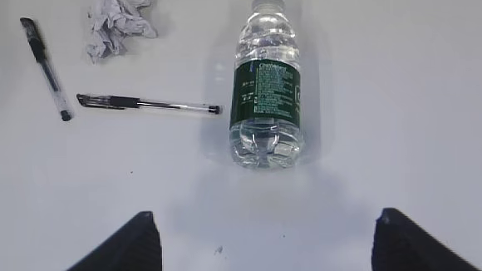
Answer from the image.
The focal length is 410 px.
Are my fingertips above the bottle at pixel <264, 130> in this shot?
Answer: no
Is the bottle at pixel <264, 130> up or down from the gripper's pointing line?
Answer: down
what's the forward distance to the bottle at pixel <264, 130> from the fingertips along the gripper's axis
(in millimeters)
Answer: 198mm
